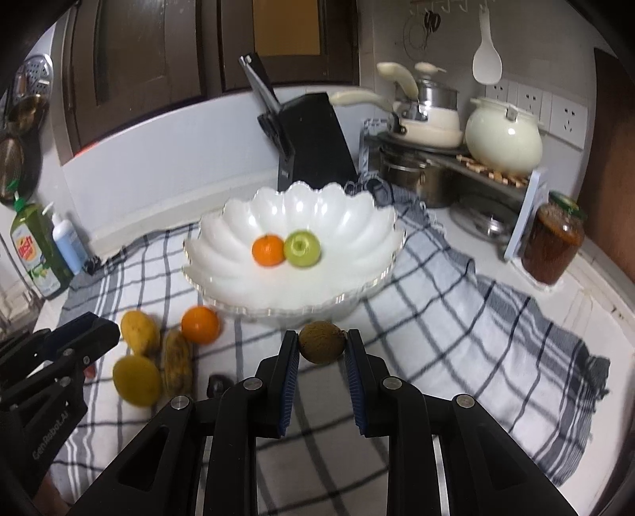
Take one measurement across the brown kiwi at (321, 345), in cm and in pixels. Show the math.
True size ≈ 2.3 cm
Opposite edges: (321, 320), (321, 365)
Apparent size = 365 − 320 = 45 px
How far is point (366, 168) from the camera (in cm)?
55.7
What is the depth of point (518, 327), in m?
0.228
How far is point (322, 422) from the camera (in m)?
0.189
